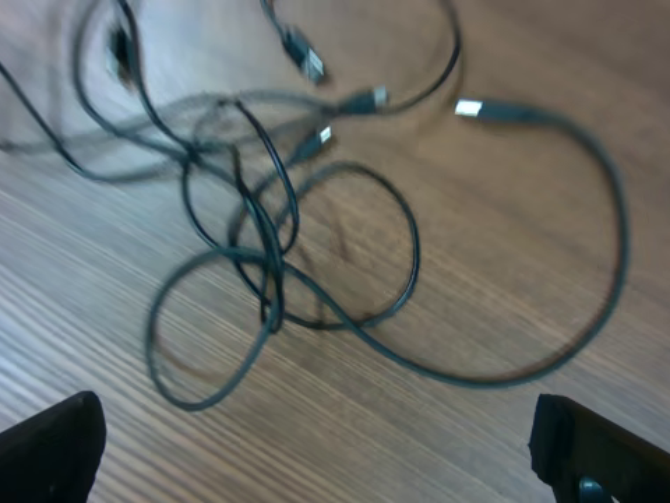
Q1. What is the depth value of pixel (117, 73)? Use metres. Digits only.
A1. 0.268

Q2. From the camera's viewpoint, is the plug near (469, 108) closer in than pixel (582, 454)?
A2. No.

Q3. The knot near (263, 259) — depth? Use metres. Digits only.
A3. 0.259

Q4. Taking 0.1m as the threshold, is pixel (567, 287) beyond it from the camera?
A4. Yes.

